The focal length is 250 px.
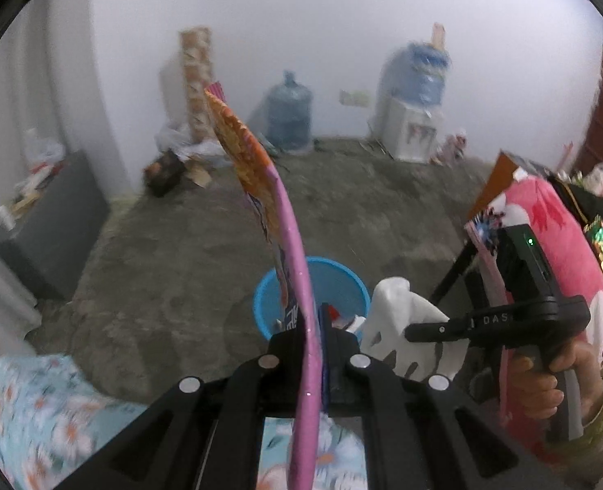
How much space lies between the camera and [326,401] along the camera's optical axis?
0.208 ft

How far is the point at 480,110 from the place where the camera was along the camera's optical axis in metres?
1.320

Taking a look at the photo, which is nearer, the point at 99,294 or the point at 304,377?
the point at 304,377

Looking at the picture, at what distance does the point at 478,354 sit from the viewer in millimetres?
648

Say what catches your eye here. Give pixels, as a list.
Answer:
- snack bag [247,157]

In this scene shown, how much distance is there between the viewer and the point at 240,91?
1.277m

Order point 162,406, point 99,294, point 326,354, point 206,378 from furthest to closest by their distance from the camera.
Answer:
1. point 99,294
2. point 206,378
3. point 326,354
4. point 162,406

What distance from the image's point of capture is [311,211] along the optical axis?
3.561 feet

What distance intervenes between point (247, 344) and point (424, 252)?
76.2 cm

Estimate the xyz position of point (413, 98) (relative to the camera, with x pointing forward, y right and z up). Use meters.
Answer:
(1.173, 0.631, 0.845)

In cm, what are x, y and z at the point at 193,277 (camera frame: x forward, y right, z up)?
(83.6, -38.3, -11.2)

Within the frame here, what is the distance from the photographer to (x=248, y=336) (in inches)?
27.84

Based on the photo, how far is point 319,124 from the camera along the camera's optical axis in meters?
1.513

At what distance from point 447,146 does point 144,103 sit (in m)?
1.930

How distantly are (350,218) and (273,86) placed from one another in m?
0.928

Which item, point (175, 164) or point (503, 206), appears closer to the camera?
point (503, 206)

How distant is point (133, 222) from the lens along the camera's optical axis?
1.022m

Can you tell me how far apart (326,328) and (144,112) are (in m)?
1.577
